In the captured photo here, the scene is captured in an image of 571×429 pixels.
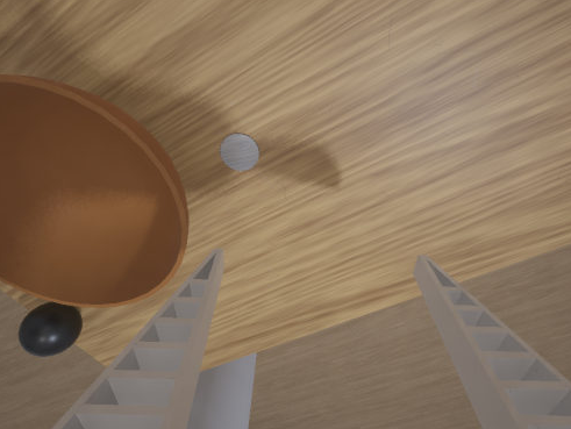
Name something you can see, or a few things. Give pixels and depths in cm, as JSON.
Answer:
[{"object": "coin", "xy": [240, 151], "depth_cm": 20.2}, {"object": "ball", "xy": [50, 329], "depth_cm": 24.9}, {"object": "bowl", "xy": [49, 188], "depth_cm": 21.3}]

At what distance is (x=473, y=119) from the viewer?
19.0 cm

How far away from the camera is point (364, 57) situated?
173 millimetres

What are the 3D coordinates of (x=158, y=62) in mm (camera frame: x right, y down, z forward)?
(-71, -85, 177)

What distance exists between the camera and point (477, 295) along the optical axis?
139.8cm

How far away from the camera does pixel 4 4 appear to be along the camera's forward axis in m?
0.16

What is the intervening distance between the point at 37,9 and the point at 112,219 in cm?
12.7

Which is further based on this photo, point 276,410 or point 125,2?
point 276,410

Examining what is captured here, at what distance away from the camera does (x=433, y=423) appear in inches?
77.39

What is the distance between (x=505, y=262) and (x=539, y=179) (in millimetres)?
70

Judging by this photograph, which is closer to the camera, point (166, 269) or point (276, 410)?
point (166, 269)

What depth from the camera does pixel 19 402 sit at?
1948 mm

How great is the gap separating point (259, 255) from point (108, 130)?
0.434 ft

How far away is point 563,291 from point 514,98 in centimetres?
163.6

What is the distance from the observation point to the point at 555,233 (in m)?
0.23

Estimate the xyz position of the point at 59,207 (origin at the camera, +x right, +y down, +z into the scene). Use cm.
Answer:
(-15.5, -0.5, 21.9)

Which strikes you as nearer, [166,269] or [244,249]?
[166,269]

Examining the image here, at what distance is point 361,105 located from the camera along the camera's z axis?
187mm
